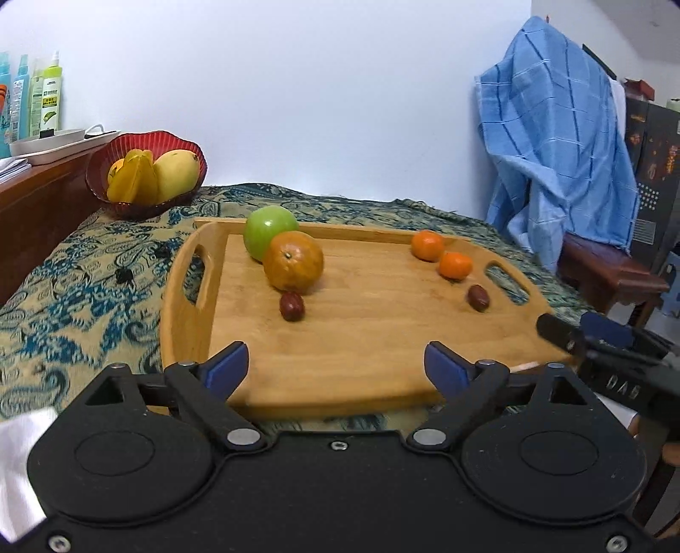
Along the camera's viewing axis, the surface at <342, 267> is 34 cm out.
From the viewpoint of this photo, the surface at <313, 207> is 55 cm away.
The picture puts the surface at <233, 7> at a depth of 50 cm.
